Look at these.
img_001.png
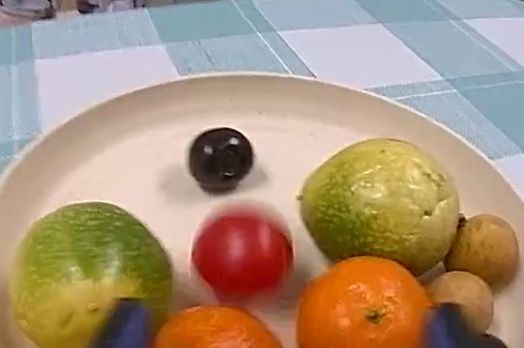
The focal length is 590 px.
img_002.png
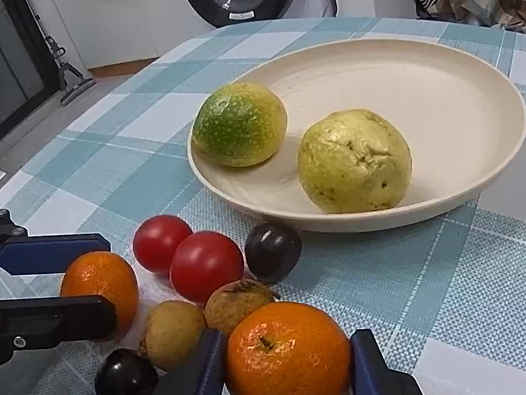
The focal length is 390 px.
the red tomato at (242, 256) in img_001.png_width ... 30 millimeters
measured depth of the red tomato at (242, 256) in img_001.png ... 169 millimeters
